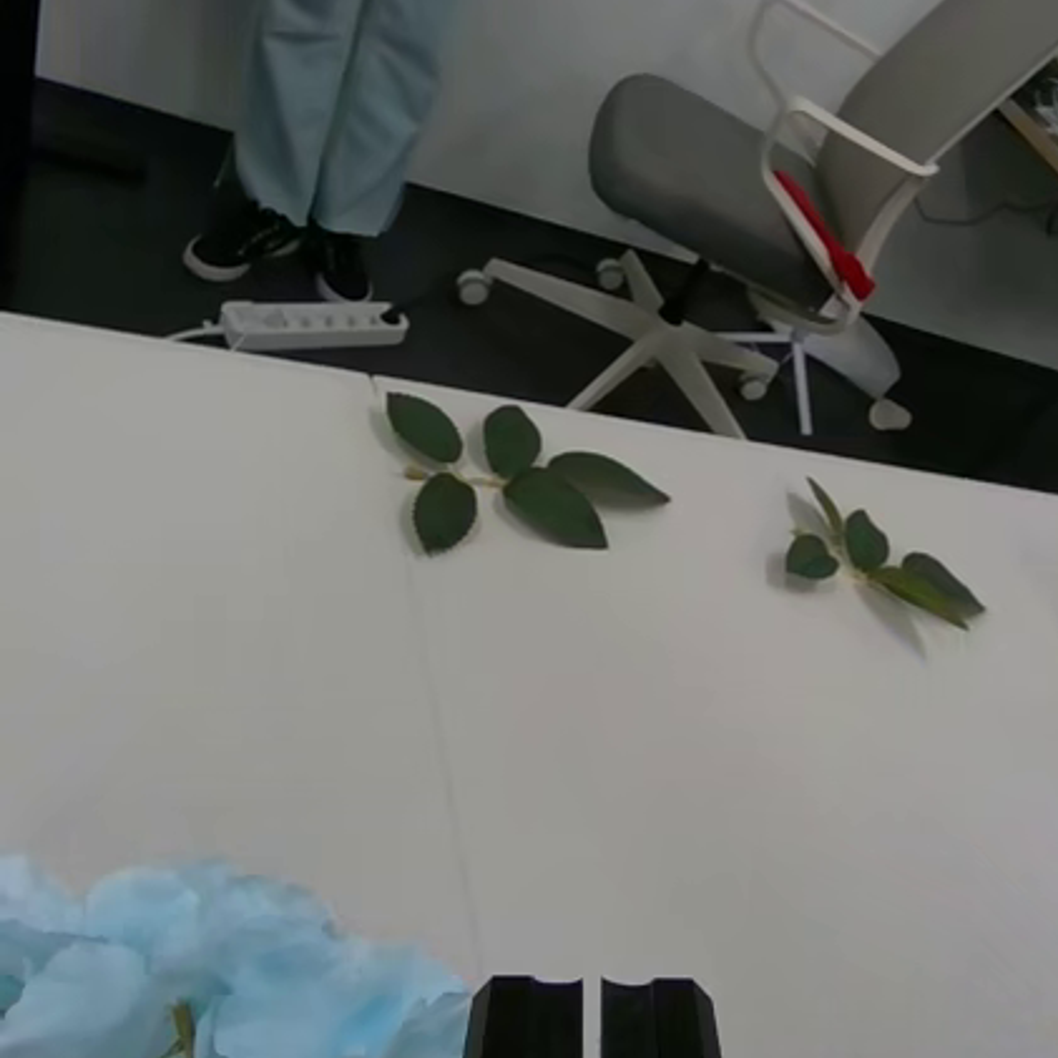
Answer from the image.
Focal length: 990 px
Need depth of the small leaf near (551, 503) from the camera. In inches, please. approximately 18.9 in
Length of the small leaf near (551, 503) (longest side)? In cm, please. approximately 5.3 cm
